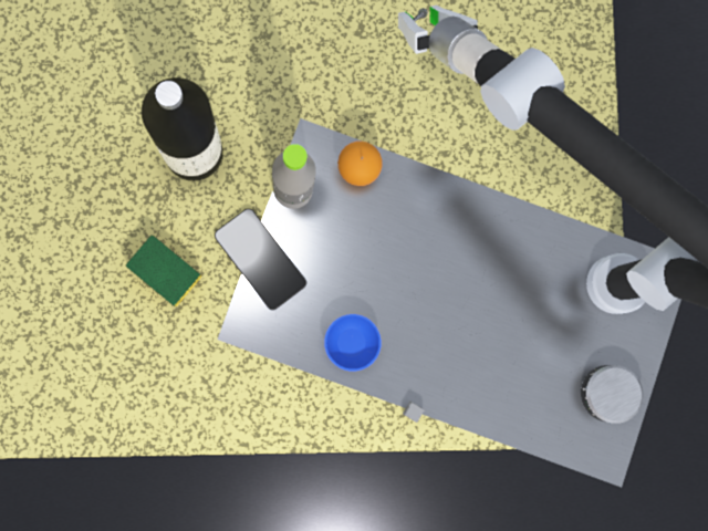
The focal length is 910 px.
Of the bottle @ 183,127 and the bowl @ 352,342, the camera is farther from the bowl.
Measured point to point, the bottle @ 183,127 and the phone @ 260,259 are 0.30m apart.
The direct distance between the bowl @ 352,342 and pixel 237,235 works out to 0.23m.
The estimated depth of pixel 13,368 from the camera is 1.32m.
The depth at pixel 237,235 is 1.36m.
The phone @ 260,259 lies at roughly 1.36m from the camera.
As far as I can tell, pixel 363,351 is 1.36m from the camera.
As far as I can tell, pixel 668,312 is 1.41m from the camera.
